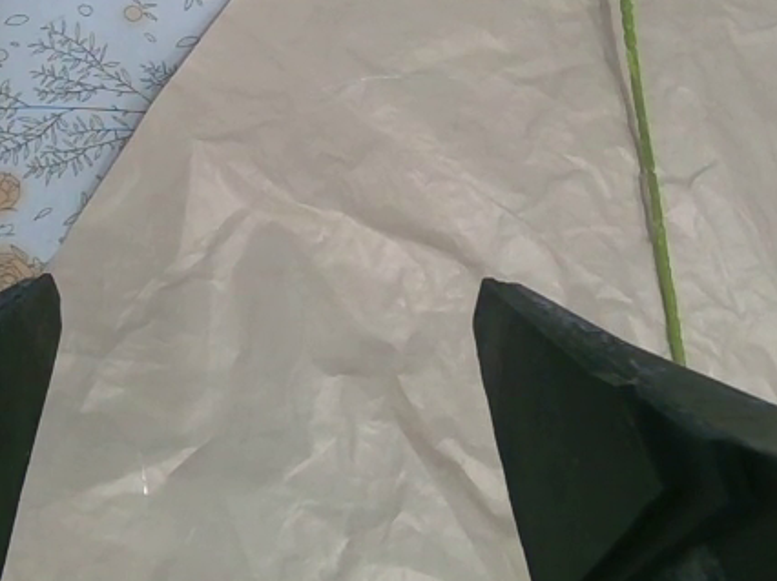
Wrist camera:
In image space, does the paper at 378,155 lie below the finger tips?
no

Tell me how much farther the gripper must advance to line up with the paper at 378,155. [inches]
7.1

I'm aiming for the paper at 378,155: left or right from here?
right

